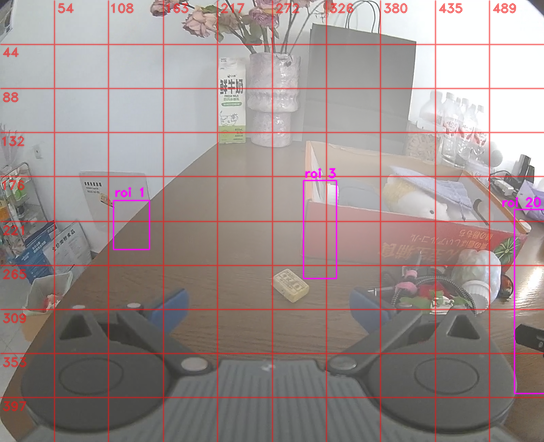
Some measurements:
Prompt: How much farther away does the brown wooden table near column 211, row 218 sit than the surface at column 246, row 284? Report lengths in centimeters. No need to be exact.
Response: Depth difference is 10cm.

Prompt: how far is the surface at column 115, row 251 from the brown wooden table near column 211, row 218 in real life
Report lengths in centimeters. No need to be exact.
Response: About 14cm, straight-line.

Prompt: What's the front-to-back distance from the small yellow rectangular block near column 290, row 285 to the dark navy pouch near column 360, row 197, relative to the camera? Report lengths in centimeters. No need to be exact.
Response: Around 9cm deeper.

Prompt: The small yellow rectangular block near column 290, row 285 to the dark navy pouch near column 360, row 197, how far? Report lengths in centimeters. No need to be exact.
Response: About 16cm, straight-line.

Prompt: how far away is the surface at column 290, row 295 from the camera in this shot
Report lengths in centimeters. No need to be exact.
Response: 23cm.

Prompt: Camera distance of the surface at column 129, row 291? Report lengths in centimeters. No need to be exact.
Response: About 23cm from the camera.

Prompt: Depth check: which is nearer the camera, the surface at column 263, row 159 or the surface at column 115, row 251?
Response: The nearer one is the surface at column 115, row 251.

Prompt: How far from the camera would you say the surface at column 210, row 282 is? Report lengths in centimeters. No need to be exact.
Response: Maybe 25cm.

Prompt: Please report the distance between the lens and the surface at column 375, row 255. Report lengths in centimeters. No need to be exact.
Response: I'd estimate 26cm.

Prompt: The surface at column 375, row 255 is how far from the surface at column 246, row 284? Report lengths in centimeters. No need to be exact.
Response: approx 14cm

